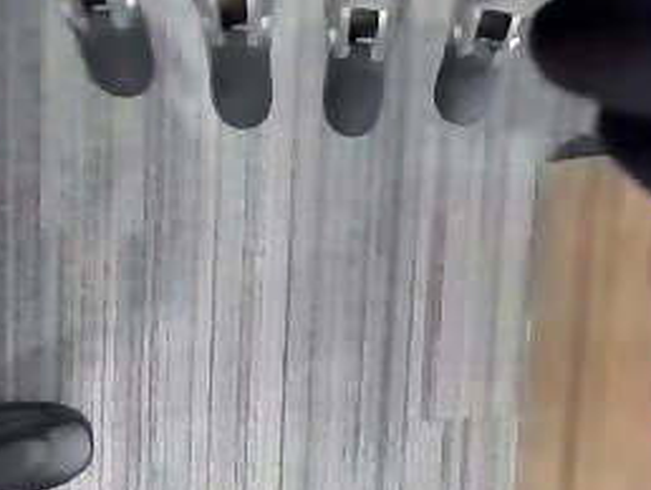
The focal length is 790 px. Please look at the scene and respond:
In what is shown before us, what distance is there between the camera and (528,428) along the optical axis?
0.745 meters

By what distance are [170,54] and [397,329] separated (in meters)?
0.288

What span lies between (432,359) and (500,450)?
11.6 cm

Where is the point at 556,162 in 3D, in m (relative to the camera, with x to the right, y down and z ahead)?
(0.212, -0.074, 0.726)

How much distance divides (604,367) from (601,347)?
1.8 cm

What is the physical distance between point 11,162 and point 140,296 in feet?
0.426

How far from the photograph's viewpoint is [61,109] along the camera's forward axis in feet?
1.903

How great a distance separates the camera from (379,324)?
0.669m

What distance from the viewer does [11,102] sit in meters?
0.568

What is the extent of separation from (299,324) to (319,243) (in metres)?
0.069

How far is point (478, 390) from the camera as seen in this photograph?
0.707m

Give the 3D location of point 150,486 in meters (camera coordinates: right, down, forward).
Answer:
(-0.137, 0.189, 0.603)

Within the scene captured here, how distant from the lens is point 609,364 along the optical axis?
0.658 meters

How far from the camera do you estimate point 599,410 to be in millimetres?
670

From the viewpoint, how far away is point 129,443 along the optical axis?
1.959ft

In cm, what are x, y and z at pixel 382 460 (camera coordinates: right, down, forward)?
(4.9, 19.0, 67.3)

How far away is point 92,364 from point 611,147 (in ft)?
1.824

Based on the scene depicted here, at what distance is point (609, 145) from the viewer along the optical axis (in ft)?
0.248
